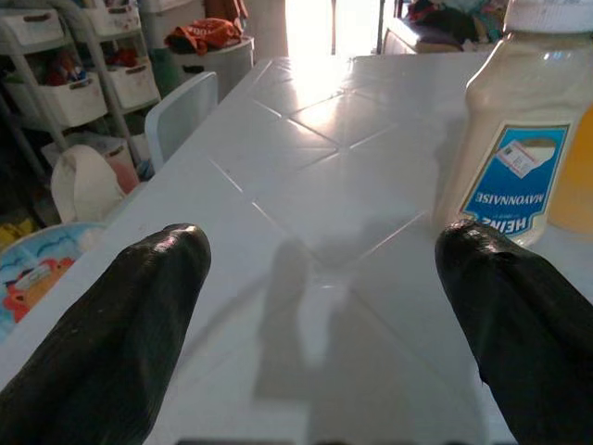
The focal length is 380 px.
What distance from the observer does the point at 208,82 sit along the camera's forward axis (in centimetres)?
99.2

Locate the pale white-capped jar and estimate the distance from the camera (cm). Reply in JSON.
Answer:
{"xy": [518, 147], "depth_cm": 18.3}

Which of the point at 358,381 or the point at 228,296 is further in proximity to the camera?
the point at 228,296

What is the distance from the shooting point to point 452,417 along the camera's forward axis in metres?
0.153

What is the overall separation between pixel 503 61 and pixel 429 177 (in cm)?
14.1

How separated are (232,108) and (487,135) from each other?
362mm

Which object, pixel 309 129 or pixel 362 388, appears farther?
pixel 309 129

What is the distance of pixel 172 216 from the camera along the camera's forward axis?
0.942ft

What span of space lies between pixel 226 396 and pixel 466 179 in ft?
0.537

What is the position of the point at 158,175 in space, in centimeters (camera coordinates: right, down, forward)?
(-13.0, -4.3, 34.7)

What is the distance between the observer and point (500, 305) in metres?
0.072

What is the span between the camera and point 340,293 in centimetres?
21.1

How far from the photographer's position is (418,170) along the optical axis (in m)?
0.319

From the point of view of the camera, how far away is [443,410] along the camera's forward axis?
0.156 m

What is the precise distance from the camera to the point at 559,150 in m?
0.186

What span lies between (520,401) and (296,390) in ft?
0.374

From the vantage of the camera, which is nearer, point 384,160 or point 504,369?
point 504,369

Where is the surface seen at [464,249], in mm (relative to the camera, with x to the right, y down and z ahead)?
(38, 6, 86)
